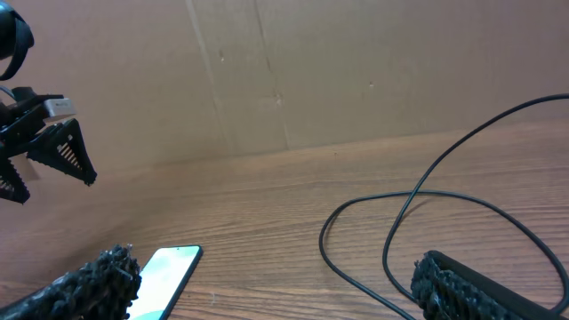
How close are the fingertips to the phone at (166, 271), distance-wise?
33.4 cm.
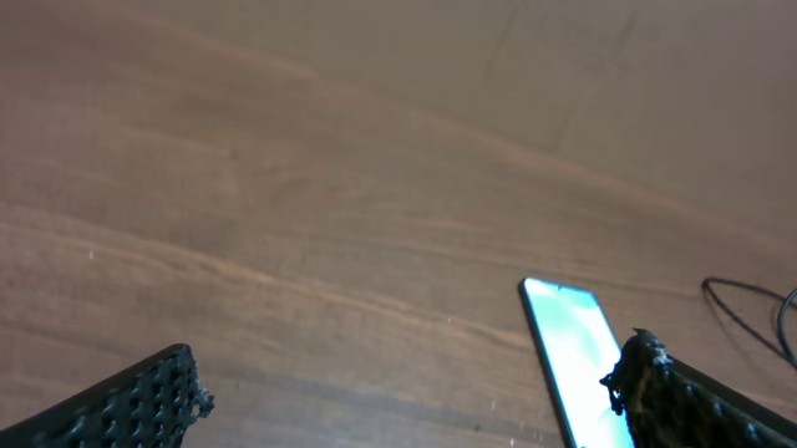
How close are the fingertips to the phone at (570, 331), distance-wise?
26.8 cm.
